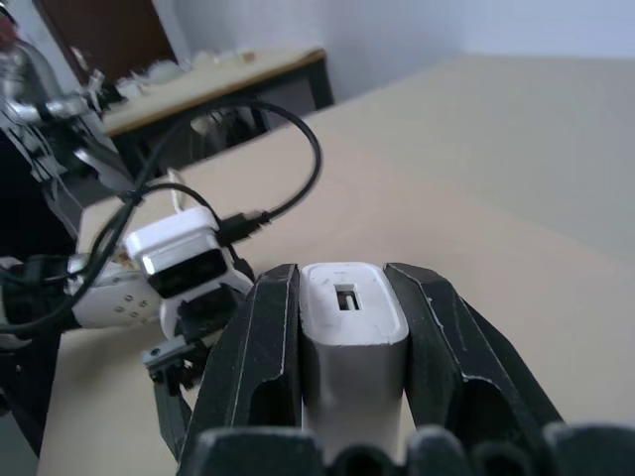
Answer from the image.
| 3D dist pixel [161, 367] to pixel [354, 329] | 18 cm |
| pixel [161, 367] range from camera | 22 cm |
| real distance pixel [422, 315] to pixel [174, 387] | 19 cm |
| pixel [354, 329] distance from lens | 8 cm |
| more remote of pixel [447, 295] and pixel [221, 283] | pixel [221, 283] |
